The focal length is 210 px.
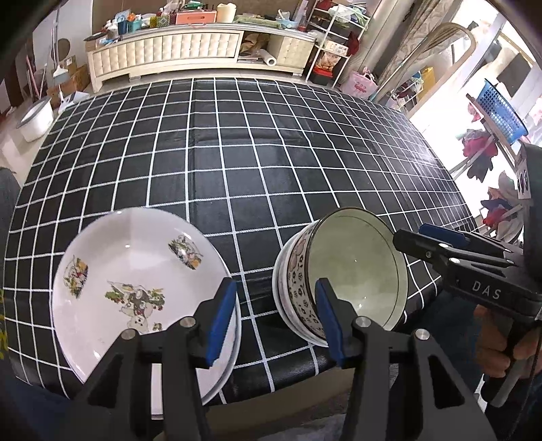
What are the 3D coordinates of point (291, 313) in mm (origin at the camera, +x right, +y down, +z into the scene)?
(12, 60, 138)

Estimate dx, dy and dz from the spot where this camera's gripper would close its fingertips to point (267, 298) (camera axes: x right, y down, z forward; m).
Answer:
(-0.007, 0.039, 0.076)

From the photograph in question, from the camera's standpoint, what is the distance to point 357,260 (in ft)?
0.53

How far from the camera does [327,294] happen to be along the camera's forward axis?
9.7 cm

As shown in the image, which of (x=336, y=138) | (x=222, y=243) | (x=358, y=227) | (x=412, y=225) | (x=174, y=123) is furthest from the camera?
(x=336, y=138)

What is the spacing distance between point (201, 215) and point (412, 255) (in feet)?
0.71

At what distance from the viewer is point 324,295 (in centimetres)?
9.7

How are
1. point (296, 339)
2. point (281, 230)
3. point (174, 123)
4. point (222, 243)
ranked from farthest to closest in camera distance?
point (174, 123)
point (281, 230)
point (222, 243)
point (296, 339)

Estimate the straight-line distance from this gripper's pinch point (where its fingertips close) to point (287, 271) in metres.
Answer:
0.02

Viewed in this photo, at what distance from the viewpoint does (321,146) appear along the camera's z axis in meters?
0.35

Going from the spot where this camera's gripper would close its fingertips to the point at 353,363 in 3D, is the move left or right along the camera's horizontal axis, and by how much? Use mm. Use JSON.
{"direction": "right", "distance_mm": 30}

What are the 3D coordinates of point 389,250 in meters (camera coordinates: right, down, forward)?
(0.103, 0.021, 0.164)

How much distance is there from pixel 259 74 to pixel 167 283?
1706 mm

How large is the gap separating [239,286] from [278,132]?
26.3cm

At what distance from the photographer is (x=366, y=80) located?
1.36 m

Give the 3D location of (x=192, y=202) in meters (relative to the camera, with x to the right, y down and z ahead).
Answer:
(-0.097, -0.030, 0.233)

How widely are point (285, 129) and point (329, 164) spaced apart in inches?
4.04

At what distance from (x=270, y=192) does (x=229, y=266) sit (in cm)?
11.2

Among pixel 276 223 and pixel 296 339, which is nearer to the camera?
pixel 296 339

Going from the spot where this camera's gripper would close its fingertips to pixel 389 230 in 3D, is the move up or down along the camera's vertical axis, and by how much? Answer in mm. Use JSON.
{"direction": "up", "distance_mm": 32}

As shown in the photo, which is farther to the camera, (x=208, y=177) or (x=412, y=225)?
(x=412, y=225)

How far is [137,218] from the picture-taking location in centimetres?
16.4

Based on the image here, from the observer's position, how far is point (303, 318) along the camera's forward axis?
12.9 cm

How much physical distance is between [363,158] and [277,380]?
1.300 feet

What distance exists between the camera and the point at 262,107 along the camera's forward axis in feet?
1.19

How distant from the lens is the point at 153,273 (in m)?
0.17

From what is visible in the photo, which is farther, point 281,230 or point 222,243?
point 281,230
